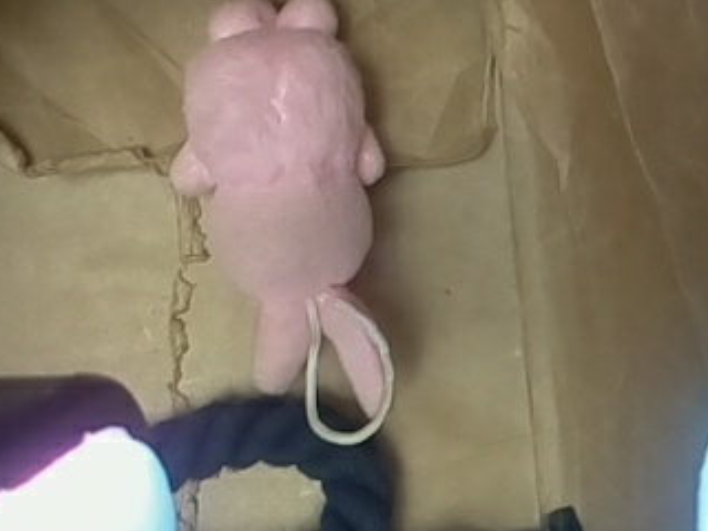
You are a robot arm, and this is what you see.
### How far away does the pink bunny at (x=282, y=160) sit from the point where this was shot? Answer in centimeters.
15.6

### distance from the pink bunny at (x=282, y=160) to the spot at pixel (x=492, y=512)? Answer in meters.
0.107

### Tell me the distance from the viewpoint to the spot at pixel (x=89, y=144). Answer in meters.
0.185

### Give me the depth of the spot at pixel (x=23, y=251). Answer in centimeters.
19.4

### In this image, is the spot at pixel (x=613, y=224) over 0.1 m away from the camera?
Yep

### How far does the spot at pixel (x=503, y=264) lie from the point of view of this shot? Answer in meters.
0.194

